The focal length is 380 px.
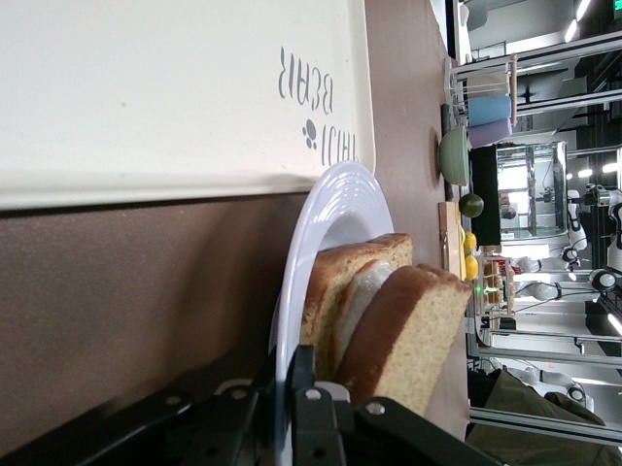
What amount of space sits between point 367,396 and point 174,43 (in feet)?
0.522

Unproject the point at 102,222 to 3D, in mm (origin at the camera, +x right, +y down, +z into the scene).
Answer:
(-64, -4, 114)

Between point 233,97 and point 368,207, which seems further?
point 368,207

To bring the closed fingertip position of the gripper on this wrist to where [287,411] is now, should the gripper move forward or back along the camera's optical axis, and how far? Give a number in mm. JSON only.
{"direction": "back", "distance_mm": 35}

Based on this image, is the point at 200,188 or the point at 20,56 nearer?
the point at 20,56

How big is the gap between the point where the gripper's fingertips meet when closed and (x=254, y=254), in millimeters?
60

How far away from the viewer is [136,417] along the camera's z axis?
106 millimetres

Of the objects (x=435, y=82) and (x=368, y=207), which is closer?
(x=368, y=207)

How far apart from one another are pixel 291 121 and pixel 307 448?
178 mm

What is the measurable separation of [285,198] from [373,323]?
0.087 metres

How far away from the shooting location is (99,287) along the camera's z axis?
0.367 feet

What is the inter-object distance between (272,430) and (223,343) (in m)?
0.047

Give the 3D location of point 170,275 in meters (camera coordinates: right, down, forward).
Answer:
(-0.052, 0.014, 0.137)

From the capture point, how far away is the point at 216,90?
6.40 inches

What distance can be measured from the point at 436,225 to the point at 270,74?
63.0 cm

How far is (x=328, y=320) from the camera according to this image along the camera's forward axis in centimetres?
18.5

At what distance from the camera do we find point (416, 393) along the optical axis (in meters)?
0.216

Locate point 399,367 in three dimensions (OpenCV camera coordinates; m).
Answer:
(0.040, 0.060, 0.173)

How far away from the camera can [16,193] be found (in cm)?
9.1

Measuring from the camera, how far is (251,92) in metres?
0.187

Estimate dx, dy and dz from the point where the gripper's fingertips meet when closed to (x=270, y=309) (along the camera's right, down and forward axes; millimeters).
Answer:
(-12, -25, 30)

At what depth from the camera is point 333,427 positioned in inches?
3.92

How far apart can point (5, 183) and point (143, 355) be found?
0.065 m

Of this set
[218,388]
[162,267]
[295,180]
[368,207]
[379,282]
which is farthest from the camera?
[368,207]

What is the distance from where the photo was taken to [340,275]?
19.5cm

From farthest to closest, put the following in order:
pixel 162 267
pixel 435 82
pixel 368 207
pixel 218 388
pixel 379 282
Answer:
pixel 435 82 > pixel 368 207 > pixel 379 282 > pixel 218 388 > pixel 162 267

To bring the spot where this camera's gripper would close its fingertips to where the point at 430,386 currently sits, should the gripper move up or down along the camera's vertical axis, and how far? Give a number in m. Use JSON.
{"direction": "down", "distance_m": 0.035}
